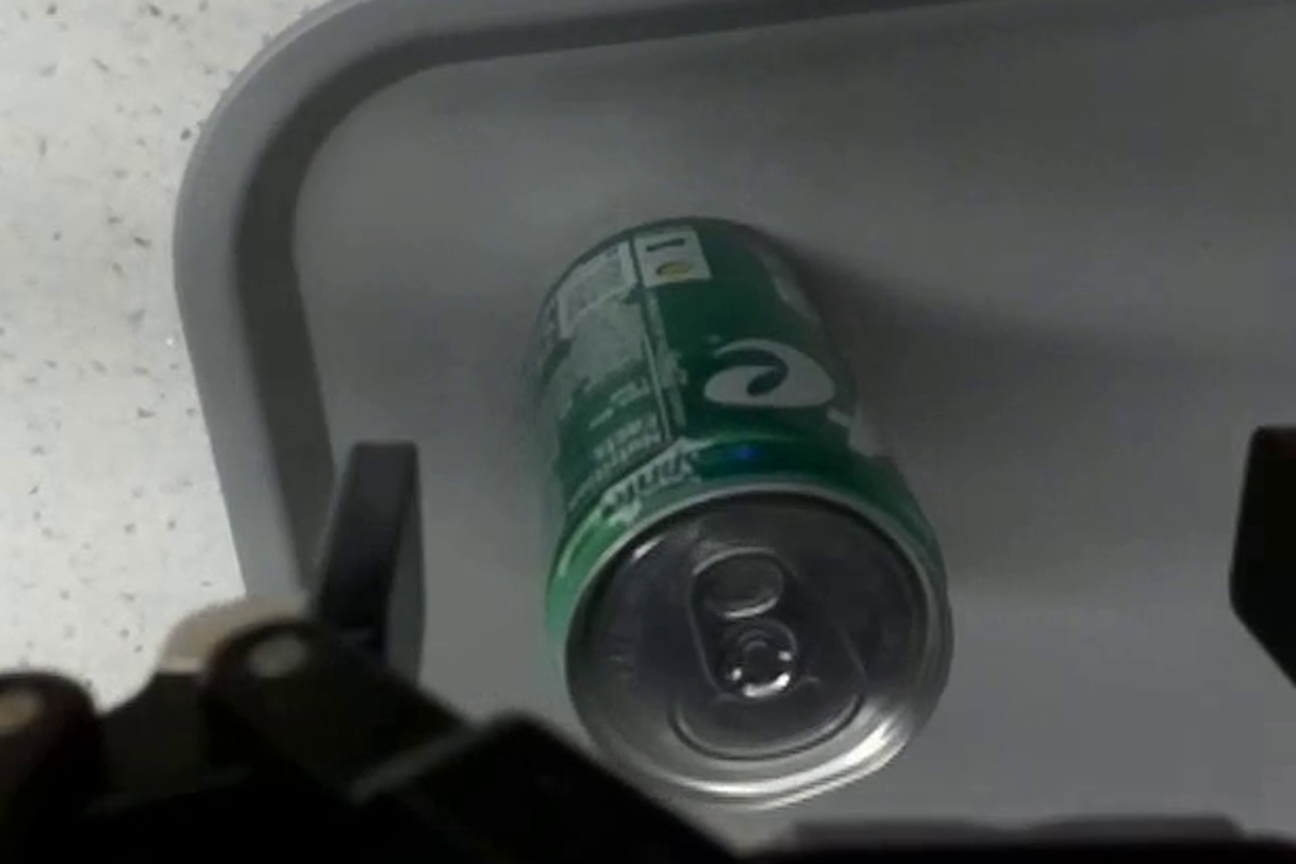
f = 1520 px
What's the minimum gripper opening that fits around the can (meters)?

0.050

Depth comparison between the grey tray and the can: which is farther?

grey tray

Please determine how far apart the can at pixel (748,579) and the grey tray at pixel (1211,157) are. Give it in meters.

0.152

